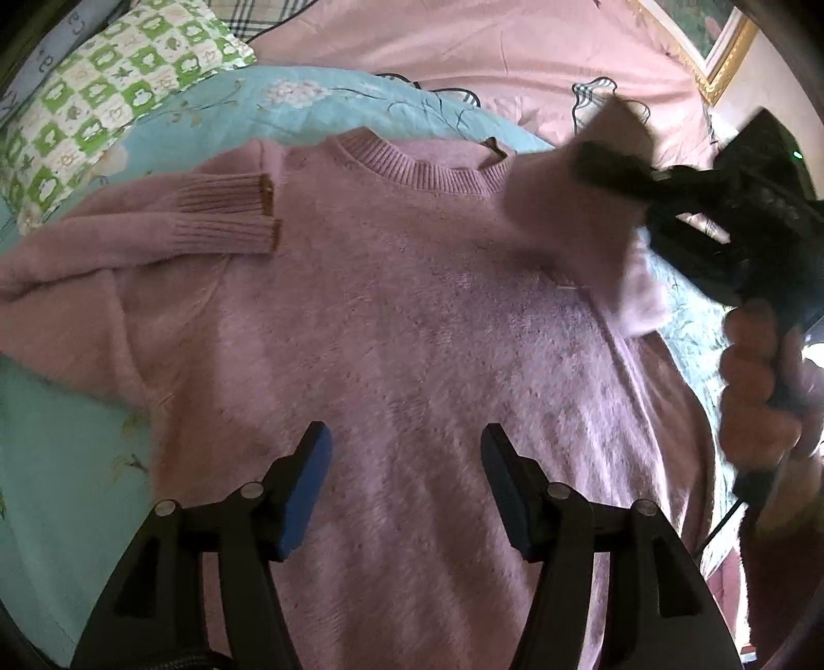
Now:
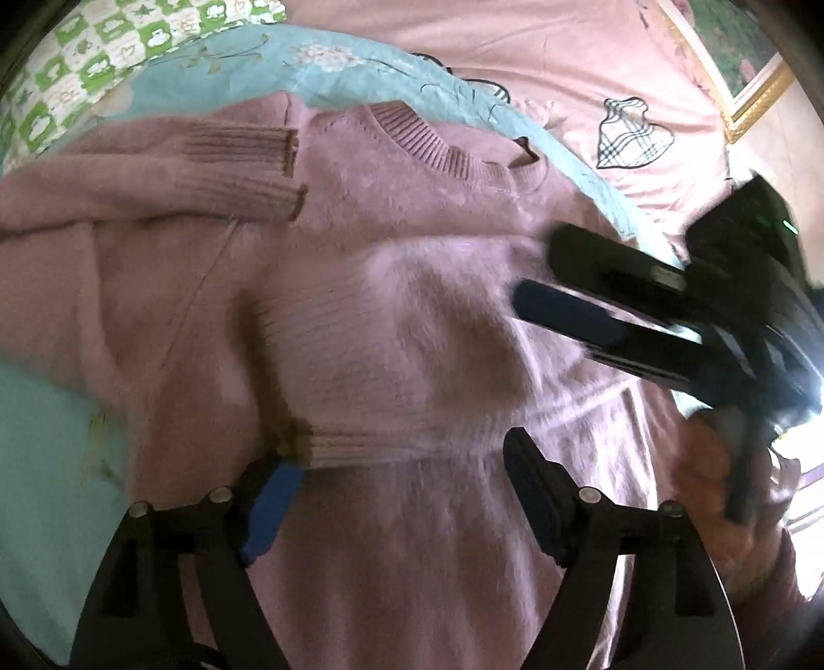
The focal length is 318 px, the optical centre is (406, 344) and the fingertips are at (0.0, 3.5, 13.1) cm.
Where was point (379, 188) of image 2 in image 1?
[351, 211]
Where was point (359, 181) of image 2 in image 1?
[332, 207]
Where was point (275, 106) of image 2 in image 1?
[250, 154]
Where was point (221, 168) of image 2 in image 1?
[210, 215]
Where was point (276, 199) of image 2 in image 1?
[257, 236]
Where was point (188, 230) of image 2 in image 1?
[190, 268]
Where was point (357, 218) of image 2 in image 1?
[334, 240]
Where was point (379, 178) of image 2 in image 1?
[351, 201]
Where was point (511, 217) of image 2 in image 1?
[483, 216]
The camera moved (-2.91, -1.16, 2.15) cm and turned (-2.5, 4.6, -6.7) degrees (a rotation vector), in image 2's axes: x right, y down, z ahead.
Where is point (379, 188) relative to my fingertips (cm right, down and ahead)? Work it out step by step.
Same point in image 1: (351, 211)
Lens distortion: small
With the camera's turn undone = (351, 211) rotated by (2.5, -4.6, 6.7) degrees = (340, 185)
Parallax in x = 340 − 379 = -39 px
Pixels from centre = 340 − 406 = -66 px
Depth = (focal length × move right − pixels from centre × move ahead) / parallax = (318 × (-2.91) − (-66) × 2.15) / (-39) = (-925.38 − (-141.9)) / (-39) = -783.48 / (-39) = 20.1 cm
Right of the camera ≈ -1.9 cm
Down from the camera ≈ -10.7 cm
From the fingertips = (right, down, depth) − fingertips = (-1.9, -10.7, 20.1) − (0.0, 3.5, 13.1) = (-1.9, -14.2, 7.0) cm
Would closing now pinch that exact spot? no
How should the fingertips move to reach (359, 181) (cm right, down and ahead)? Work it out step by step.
Same point in image 1: (332, 207)
Lens distortion: large, but it has little effect on this depth
With the camera's turn undone = (332, 207) rotated by (2.5, -4.6, 6.7) degrees = (321, 178)
Parallax in x = 321 − 359 = -38 px
Pixels from centre = 321 − 406 = -85 px
Depth = (focal length × move right − pixels from centre × move ahead) / parallax = (318 × (-2.91) − (-85) × 2.15) / (-38) = (-925.38 − (-182.75)) / (-38) = -742.63 / (-38) = 19.5 cm
Right of the camera ≈ -3.2 cm
Down from the camera ≈ -11.0 cm
From the fingertips = (right, down, depth) − fingertips = (-3.2, -11.0, 19.5) − (0.0, 3.5, 13.1) = (-3.2, -14.5, 6.4) cm
Would closing now pinch that exact spot? no
